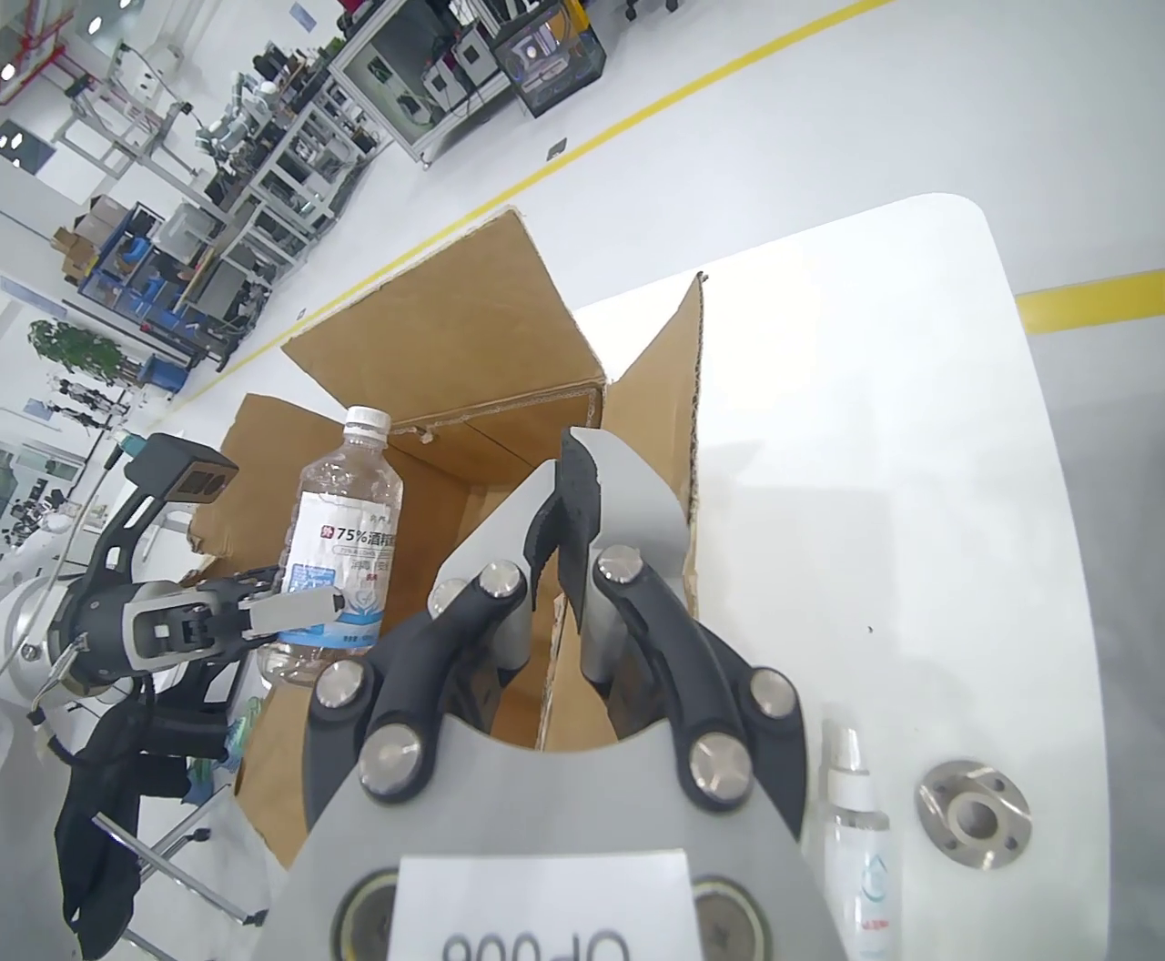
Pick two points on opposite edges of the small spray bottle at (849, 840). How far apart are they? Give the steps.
Physical size ≈ 3.9 cm
Edge pixels: (822, 841), (890, 840)
Size in pixels = √((890 - 822)² + (841 - 840)²) = 68 px
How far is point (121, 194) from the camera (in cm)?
426.4
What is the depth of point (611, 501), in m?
0.098
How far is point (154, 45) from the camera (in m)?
3.876
